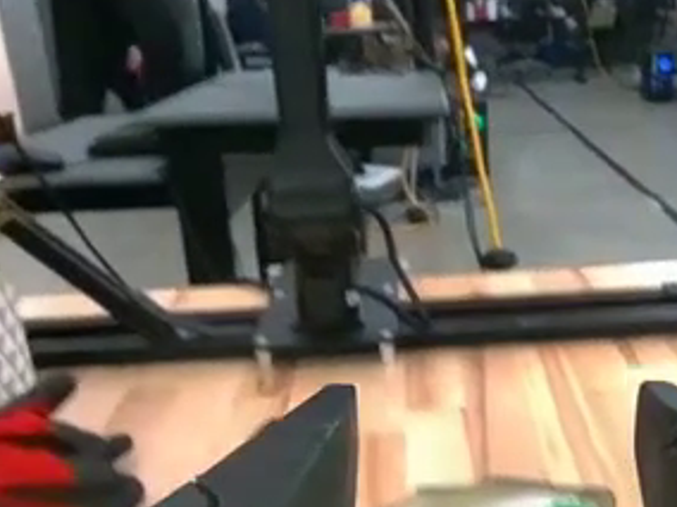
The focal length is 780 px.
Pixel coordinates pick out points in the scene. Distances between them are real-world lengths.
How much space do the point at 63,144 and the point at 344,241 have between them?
33.77 inches

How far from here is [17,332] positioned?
60.0 centimetres

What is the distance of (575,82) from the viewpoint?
6525 millimetres

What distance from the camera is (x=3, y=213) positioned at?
0.641m

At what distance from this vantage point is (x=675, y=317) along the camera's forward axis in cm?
66.5

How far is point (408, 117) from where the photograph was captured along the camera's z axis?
3.662ft

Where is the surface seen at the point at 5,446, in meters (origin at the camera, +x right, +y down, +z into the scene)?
(-0.199, 0.117, 0.486)

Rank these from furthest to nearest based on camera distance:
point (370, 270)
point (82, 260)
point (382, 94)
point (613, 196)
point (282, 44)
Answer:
point (613, 196) → point (382, 94) → point (370, 270) → point (82, 260) → point (282, 44)

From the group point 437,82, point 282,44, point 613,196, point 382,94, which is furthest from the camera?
point 613,196

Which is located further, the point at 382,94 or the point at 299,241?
the point at 382,94

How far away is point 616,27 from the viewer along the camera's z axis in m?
6.197

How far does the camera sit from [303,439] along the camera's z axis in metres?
0.082

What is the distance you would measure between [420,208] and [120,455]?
3.338m

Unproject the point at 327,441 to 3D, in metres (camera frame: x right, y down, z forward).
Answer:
(-0.001, 0.020, 0.081)

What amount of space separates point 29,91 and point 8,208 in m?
5.057

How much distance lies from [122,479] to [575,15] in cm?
650.7

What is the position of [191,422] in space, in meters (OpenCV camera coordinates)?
(-0.110, 0.130, 0.602)

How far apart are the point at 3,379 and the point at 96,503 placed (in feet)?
0.475

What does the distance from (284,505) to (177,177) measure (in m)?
1.145

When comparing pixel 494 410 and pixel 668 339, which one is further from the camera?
pixel 668 339

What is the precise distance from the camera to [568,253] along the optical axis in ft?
10.744

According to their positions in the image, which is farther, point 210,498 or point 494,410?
point 494,410

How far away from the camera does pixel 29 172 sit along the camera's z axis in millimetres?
1190
